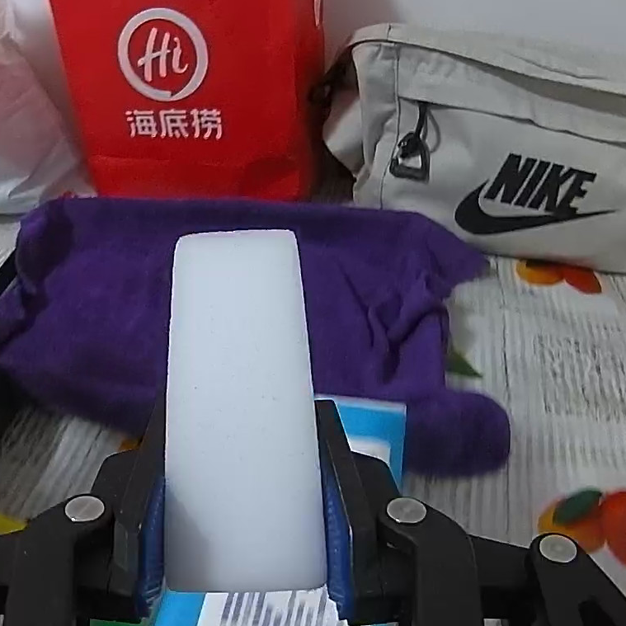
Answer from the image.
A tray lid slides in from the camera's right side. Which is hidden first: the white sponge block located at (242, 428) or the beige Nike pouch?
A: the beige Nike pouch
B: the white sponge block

A

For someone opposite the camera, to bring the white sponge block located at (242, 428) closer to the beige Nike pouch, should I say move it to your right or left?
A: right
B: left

B

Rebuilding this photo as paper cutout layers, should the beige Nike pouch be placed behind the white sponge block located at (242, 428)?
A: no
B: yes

B

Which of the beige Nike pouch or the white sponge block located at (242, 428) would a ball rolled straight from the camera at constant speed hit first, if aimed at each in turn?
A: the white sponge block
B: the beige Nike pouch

A

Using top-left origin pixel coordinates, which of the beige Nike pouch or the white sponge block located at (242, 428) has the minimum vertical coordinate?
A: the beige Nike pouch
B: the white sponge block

A

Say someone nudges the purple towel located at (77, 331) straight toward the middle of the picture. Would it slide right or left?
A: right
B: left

A

